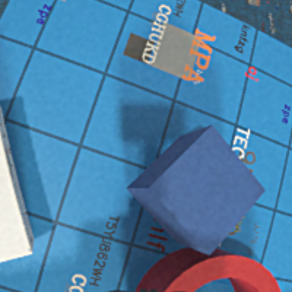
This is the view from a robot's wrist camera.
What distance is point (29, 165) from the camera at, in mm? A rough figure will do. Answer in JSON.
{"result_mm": 254}
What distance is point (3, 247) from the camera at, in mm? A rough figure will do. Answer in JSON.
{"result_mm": 191}
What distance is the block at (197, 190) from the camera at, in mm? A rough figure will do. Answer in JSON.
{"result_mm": 225}
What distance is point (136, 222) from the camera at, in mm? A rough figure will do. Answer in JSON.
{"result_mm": 271}
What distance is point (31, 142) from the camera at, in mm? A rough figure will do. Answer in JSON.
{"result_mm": 256}
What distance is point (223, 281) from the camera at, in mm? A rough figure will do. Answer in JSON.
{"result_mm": 286}
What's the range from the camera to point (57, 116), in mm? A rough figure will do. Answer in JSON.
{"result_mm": 264}
